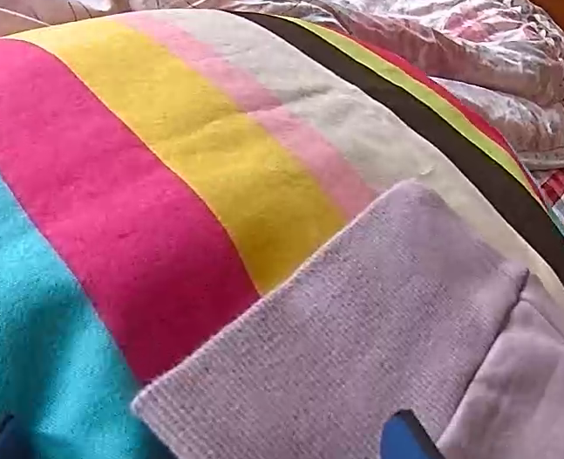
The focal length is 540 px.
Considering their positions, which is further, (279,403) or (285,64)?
(285,64)

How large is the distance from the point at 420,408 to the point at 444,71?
0.761m

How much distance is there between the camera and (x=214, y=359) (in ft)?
0.407

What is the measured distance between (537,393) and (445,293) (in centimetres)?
4.4

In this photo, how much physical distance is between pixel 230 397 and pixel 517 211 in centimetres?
17.9

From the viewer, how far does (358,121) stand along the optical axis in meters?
0.229

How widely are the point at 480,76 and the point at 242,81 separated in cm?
77.8

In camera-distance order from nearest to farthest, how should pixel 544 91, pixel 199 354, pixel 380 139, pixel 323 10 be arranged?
pixel 199 354 < pixel 380 139 < pixel 323 10 < pixel 544 91

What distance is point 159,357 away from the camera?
12.2 centimetres

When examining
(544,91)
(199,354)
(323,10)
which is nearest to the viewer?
(199,354)

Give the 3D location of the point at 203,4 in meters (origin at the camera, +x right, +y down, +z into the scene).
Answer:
(-0.065, -0.203, 0.452)

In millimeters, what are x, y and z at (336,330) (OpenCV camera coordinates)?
(15, 27, 142)

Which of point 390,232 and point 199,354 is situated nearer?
point 199,354

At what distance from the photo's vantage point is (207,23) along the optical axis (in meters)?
0.257

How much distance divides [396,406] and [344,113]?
0.135 meters

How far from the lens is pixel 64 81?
0.564 feet

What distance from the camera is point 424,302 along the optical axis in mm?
158

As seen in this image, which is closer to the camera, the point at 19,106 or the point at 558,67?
the point at 19,106

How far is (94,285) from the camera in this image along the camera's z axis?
0.126m

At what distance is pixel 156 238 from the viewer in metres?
0.140

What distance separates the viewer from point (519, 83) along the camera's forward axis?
0.953 metres

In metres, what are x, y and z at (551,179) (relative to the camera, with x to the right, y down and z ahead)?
(0.508, -0.103, 0.921)

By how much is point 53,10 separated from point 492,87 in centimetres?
77.2
